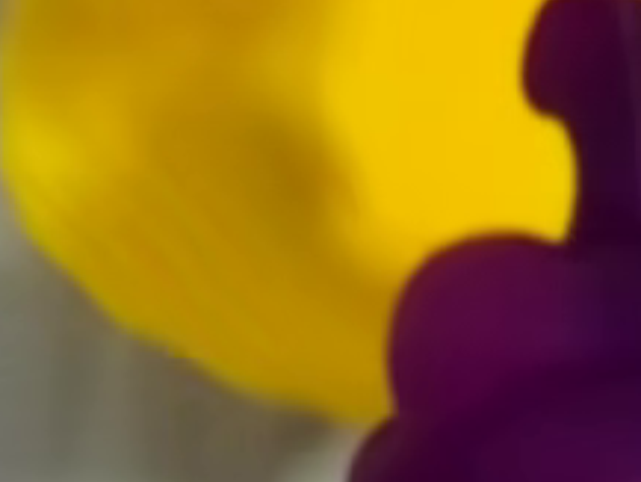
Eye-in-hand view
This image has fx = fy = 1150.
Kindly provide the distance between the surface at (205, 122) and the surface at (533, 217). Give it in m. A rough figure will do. 0.09 metres
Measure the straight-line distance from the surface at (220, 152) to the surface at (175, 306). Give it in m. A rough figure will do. 0.06 metres
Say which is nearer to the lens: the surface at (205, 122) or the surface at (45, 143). the surface at (45, 143)
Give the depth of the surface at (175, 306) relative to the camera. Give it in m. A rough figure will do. 0.23 metres
